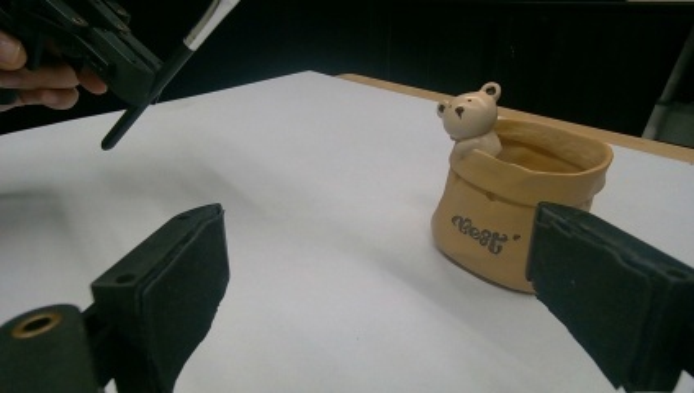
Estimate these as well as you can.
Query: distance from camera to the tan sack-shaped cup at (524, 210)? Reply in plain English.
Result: I'd estimate 6.9 inches.
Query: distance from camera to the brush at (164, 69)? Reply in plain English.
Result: I'd estimate 7.9 inches.
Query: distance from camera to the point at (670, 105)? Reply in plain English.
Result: I'd estimate 50.2 inches.
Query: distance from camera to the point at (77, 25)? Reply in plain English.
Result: I'd estimate 7.6 inches.
